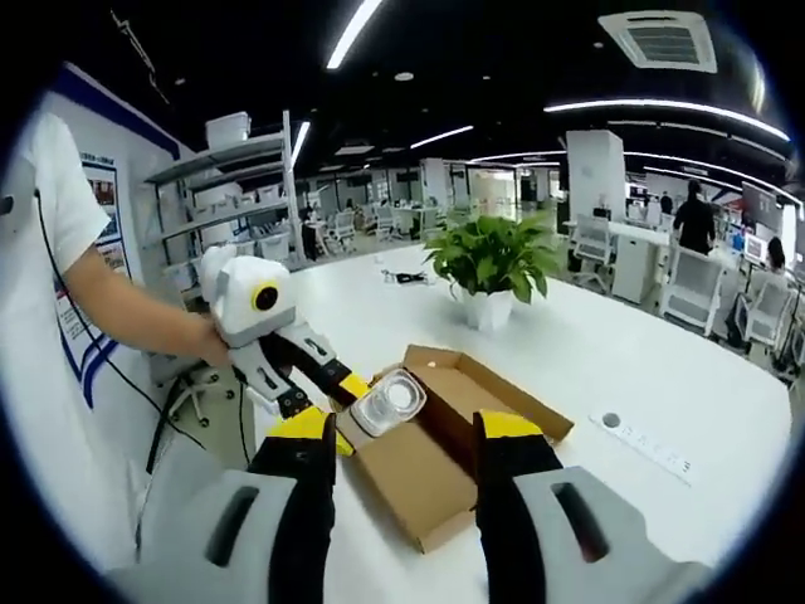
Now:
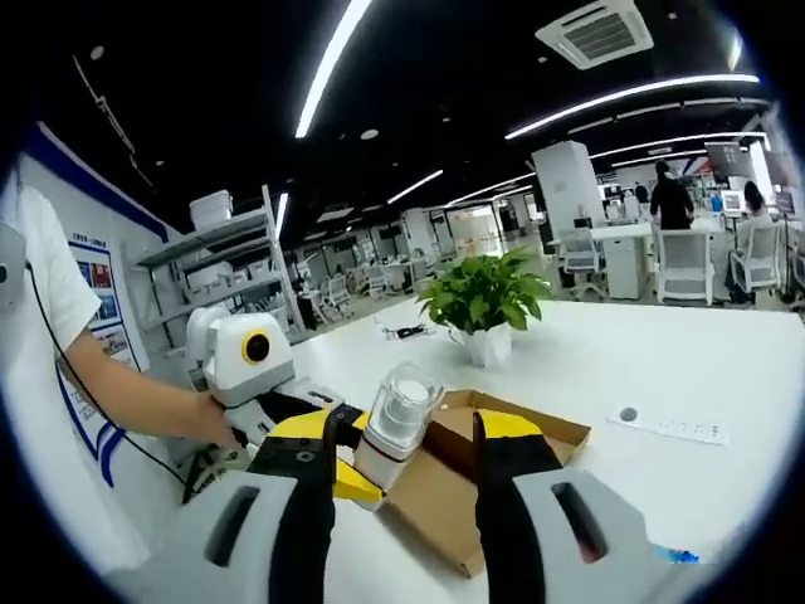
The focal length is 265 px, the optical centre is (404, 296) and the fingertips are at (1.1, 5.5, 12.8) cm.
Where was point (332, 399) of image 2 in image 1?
[326, 352]
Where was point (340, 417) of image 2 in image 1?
[330, 373]
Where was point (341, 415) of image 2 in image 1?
[332, 372]
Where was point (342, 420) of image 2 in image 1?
[332, 378]
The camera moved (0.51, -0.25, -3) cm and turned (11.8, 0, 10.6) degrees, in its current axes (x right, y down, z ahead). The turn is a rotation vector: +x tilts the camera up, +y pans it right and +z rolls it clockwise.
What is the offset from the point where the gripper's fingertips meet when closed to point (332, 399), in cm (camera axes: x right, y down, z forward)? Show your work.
In image 1: (326, 352)
Lens distortion: too large to triangulate
Depth ~ 20.4 cm
Right of the camera ~ -6.0 cm
Down from the camera ~ 8.6 cm
Offset = (right, down, depth) - fingertips = (-6.0, 8.6, 20.4) - (1.1, 5.5, 12.8) = (-7.1, 3.1, 7.6) cm
Would the fingertips close on that exact spot? no
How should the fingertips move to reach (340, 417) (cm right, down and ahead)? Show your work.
In image 1: (330, 373)
Lens distortion: too large to triangulate
Depth ~ 18.5 cm
Right of the camera ~ -4.9 cm
Down from the camera ~ 9.3 cm
Offset = (right, down, depth) - fingertips = (-4.9, 9.3, 18.5) - (1.1, 5.5, 12.8) = (-6.0, 3.8, 5.7) cm
Would the fingertips close on that exact spot? no
